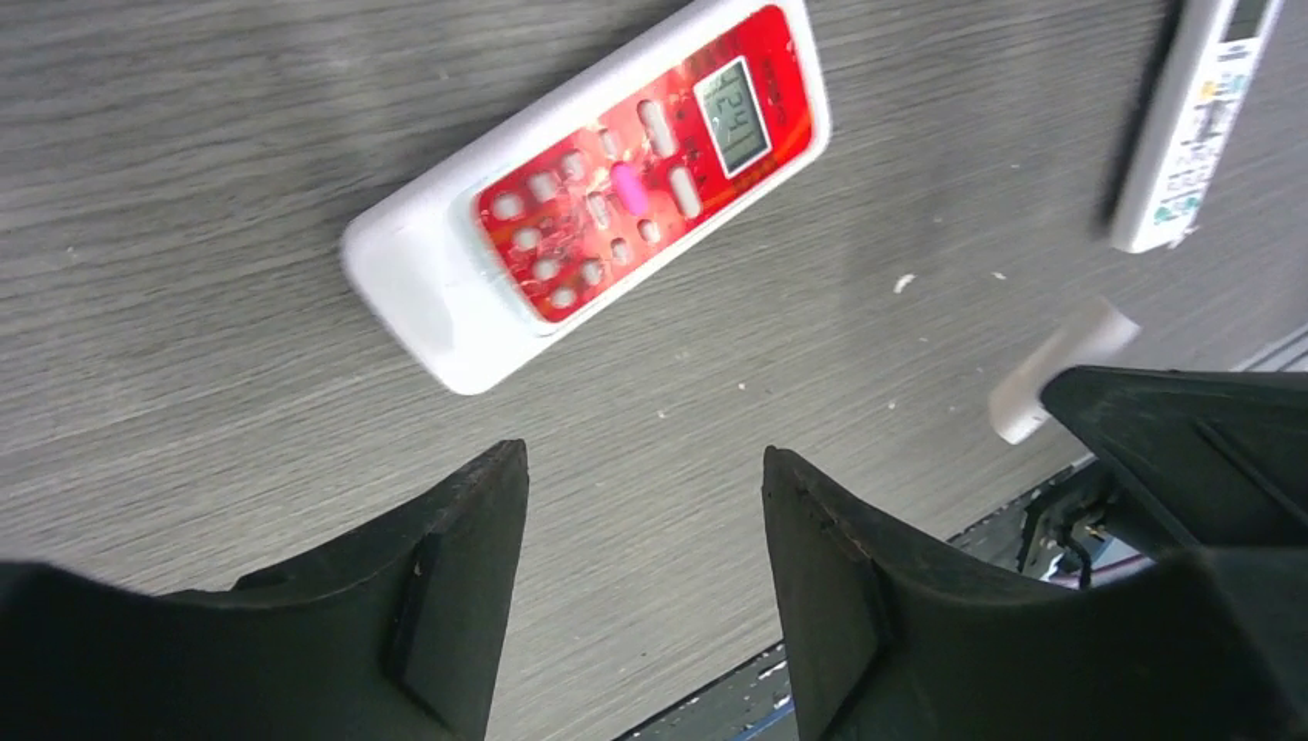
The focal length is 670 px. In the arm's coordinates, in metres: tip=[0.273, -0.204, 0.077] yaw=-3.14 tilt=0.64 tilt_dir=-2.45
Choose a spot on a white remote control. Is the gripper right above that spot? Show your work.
White remote control: at (1179, 176)
Spot straight below the gripper: (534, 347)
Offset right in the picture: about 0.304 m
Offset up in the picture: about 0.026 m
Picture right, in the arm's axes = (cos(yaw), sin(yaw)) = (cos(-3.14), sin(-3.14)) = (-1.000, -0.002)
Picture up, in the arm's axes = (-sin(yaw), cos(yaw)) = (0.002, -1.000)
Move = offset right * picture right + offset up * picture up = 0.304 * (-1.000, -0.002) + 0.026 * (0.002, -1.000) = (-0.304, -0.027) m
New position = tip + move = (0.273, -0.204) + (-0.304, -0.027) = (-0.031, -0.231) m
Distance to move = sqrt((-0.304)^2 + (-0.027)^2) = 0.305 m
Lined up (within 0.02 m)? 0.305 >= 0.02, so no
